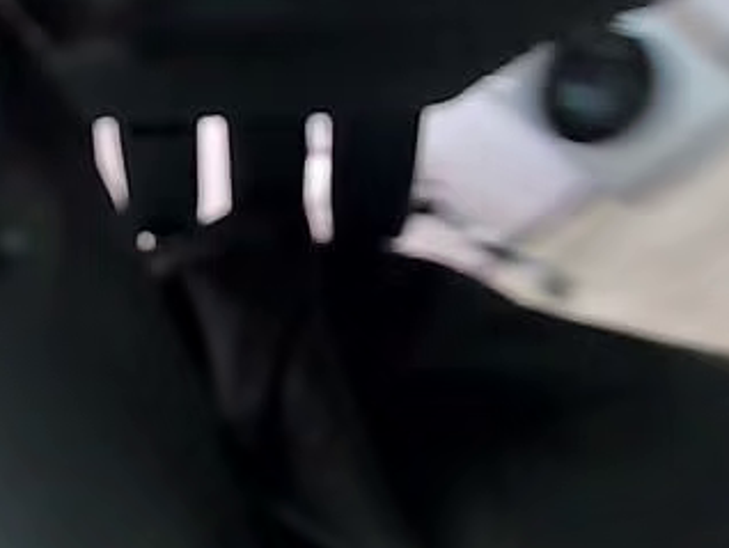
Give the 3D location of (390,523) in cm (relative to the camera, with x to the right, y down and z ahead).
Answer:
(0.3, 2.8, 7.9)

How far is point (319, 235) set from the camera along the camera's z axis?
105mm

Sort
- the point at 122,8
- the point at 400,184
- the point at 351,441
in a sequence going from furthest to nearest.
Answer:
the point at 400,184 > the point at 351,441 > the point at 122,8

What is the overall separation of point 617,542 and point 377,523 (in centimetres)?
2.5

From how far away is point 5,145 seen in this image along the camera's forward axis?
0.06 metres

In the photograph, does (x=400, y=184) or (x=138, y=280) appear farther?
(x=400, y=184)

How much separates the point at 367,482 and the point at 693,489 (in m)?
0.04

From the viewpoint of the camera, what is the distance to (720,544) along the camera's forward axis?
79 millimetres

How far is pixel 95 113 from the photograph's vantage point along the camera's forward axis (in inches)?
2.68

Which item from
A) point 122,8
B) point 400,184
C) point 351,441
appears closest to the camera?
point 122,8

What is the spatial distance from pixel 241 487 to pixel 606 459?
4.2cm

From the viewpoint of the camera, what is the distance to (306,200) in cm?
10.3

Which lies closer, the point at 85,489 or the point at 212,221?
the point at 85,489

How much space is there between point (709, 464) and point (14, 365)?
84mm

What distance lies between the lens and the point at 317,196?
10.8 centimetres

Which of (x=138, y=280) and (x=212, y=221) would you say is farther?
(x=212, y=221)

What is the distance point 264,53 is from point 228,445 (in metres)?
0.05

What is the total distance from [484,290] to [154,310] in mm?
51

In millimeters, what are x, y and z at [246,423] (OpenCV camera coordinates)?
(-15, 18, 83)

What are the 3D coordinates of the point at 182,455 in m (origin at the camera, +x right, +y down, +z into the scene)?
(-0.020, 0.019, 0.072)

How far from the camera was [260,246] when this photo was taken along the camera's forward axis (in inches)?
3.72

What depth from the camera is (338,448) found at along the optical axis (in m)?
0.08

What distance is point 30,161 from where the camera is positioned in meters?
0.07
